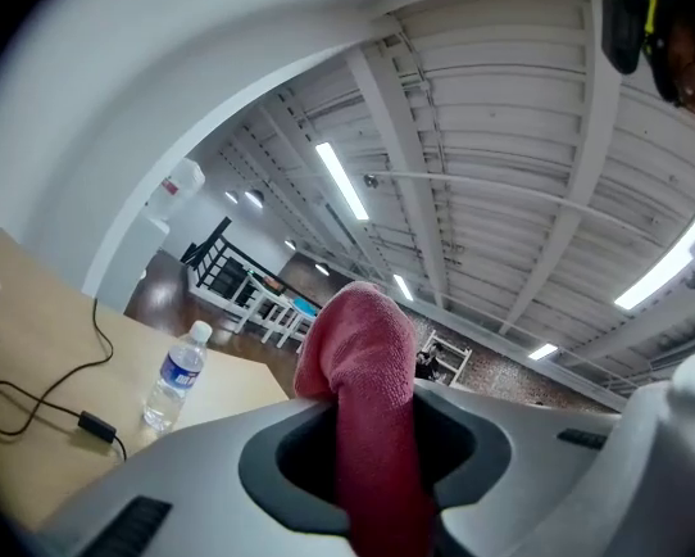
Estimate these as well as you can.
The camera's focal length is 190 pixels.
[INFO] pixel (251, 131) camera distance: 3.4 meters.
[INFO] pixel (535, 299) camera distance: 2.2 meters.
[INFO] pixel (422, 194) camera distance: 2.1 meters.
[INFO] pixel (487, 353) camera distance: 3.7 meters.
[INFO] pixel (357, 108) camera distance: 1.8 meters.
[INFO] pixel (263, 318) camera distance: 3.7 meters.
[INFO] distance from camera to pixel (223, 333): 2.3 meters.
